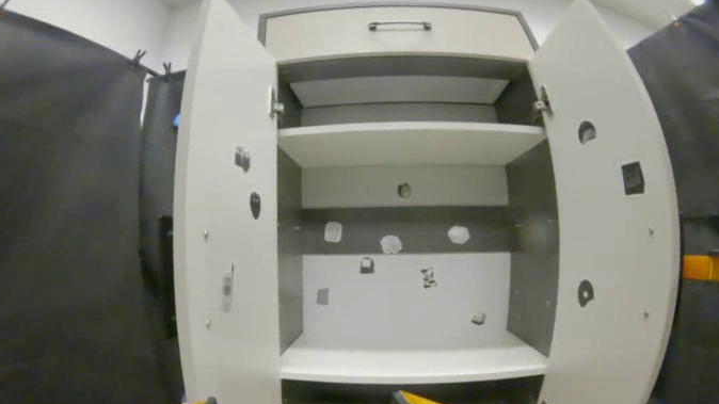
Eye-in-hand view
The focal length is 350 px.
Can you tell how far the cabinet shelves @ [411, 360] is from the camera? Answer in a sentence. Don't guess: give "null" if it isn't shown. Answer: That's 52.6 centimetres.
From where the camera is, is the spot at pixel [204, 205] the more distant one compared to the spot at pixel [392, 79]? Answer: no
